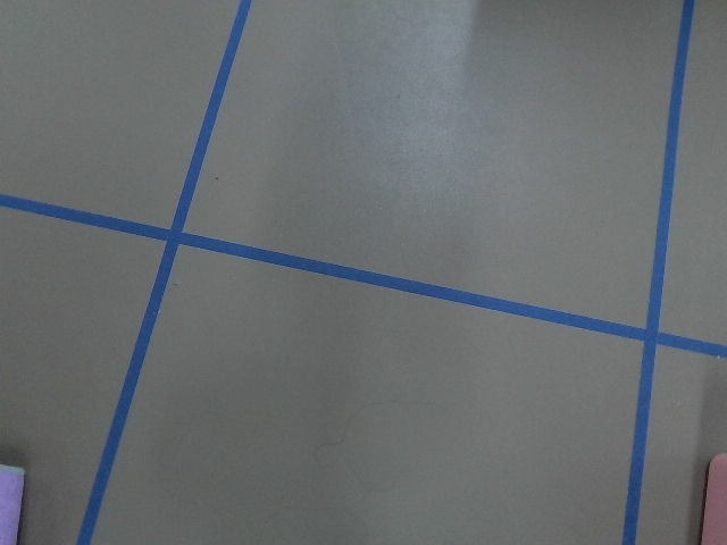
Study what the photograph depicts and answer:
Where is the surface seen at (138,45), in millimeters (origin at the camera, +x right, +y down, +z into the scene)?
(-200, -198, 462)

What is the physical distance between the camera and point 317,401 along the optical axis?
41.0 centimetres

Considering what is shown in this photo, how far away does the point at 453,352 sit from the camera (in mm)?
420

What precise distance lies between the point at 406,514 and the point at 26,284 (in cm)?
35.0

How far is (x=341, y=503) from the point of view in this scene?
0.396m

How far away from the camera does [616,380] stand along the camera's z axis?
1.372 ft

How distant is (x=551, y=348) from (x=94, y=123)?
425 mm

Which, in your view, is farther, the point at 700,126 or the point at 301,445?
the point at 700,126

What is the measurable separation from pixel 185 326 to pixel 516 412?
0.885ft

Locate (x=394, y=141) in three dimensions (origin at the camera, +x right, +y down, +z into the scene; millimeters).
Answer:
(26, -111, 451)

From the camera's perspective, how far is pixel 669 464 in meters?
0.407

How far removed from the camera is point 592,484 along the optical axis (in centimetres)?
40.3

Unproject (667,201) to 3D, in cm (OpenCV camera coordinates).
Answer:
(25.8, -5.9, 44.7)

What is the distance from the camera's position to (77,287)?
422 mm

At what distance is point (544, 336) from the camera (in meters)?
0.424

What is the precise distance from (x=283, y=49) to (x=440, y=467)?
1.232ft

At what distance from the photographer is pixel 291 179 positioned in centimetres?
44.3

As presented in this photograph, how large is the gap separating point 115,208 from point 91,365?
12.8 centimetres

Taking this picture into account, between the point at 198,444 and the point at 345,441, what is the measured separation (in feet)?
0.370

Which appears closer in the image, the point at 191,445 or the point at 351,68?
the point at 191,445

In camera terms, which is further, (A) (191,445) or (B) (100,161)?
(B) (100,161)
